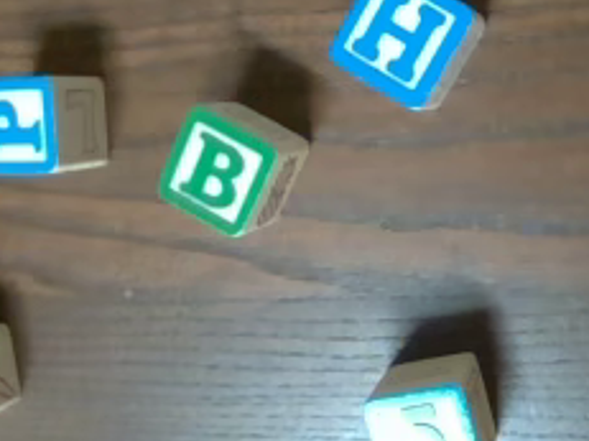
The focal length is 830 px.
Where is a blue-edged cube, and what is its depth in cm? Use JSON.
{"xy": [39, 113], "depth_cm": 25.3}
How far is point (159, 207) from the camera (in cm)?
28.0
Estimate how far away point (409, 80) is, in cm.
22.1
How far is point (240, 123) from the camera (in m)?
0.240
